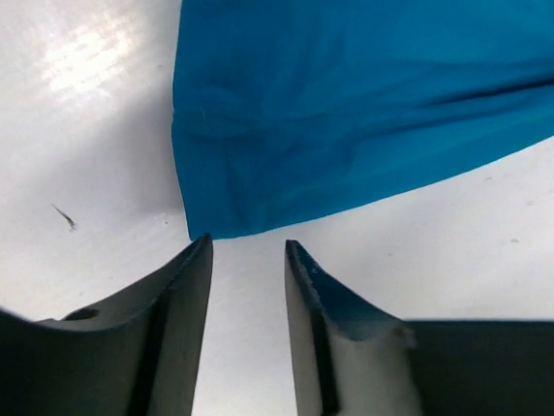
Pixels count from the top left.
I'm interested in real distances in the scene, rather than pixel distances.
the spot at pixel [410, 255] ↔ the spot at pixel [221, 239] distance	10.7 cm.
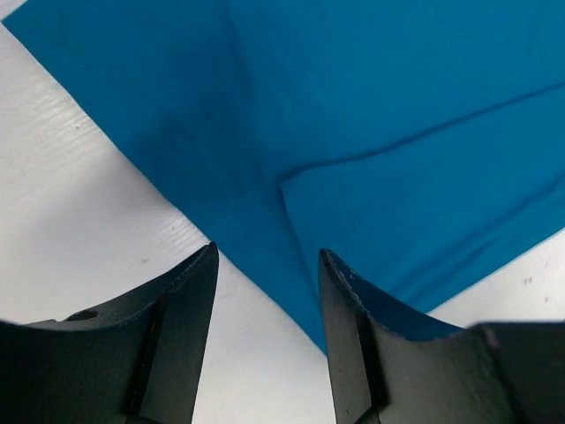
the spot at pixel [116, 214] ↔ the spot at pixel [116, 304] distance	11.8 cm.
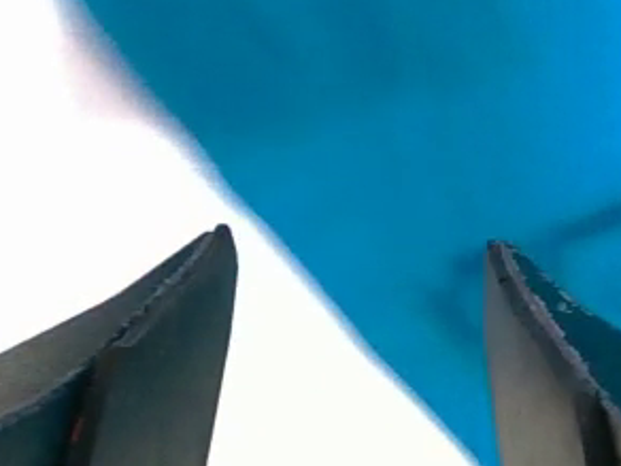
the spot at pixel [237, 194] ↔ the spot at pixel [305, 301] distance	3.6 cm.
